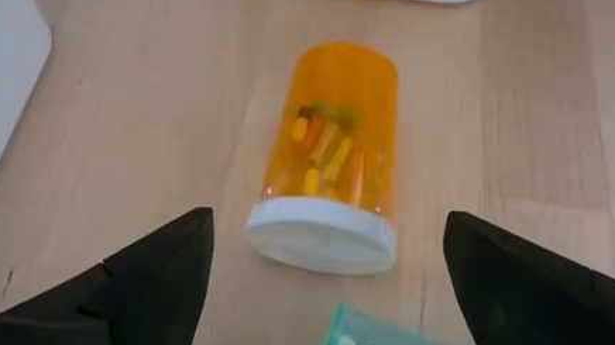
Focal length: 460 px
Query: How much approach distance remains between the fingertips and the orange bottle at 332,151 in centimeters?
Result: Roughly 4.0 centimetres
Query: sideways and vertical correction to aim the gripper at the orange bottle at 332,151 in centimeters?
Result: Right: 0.3 centimetres, up: 0.7 centimetres
